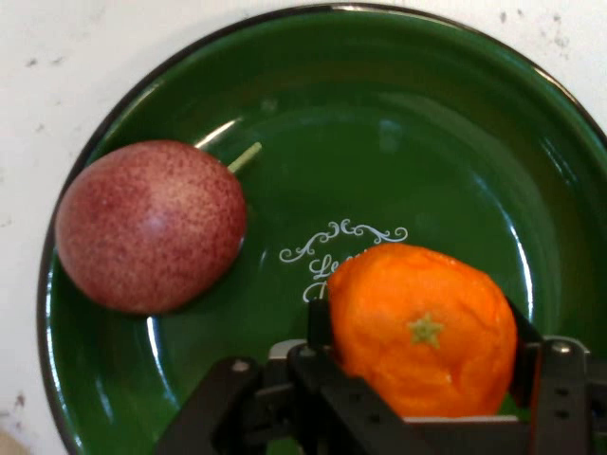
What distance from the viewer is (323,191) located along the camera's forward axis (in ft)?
0.80

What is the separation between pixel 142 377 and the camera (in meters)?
0.23

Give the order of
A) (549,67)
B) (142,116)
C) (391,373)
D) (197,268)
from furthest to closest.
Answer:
(549,67)
(142,116)
(197,268)
(391,373)

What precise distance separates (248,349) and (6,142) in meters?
0.14

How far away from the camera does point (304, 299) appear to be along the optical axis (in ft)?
0.78

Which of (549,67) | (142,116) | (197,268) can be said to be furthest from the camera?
(549,67)

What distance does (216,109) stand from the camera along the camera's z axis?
24.2 centimetres

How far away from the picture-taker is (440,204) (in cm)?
24.2

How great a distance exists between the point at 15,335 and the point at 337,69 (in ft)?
0.57

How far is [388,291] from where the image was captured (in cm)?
15.7

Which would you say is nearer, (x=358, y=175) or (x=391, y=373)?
(x=391, y=373)

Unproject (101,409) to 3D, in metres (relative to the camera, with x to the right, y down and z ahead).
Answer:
(-0.076, 0.069, 0.218)

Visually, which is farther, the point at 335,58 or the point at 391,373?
the point at 335,58

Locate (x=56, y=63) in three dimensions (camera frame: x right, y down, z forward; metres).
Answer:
(-0.110, -0.073, 0.258)

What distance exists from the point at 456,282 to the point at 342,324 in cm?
3.3

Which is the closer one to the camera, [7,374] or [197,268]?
[197,268]

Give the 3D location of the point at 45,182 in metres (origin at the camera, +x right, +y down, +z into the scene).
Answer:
(-0.112, -0.019, 0.251)

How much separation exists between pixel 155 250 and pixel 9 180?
107 mm

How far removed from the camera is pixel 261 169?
0.25 m

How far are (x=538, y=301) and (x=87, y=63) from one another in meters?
0.22

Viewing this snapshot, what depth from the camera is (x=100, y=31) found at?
0.26 metres

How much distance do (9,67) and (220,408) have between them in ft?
0.70

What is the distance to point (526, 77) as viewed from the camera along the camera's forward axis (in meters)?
0.22
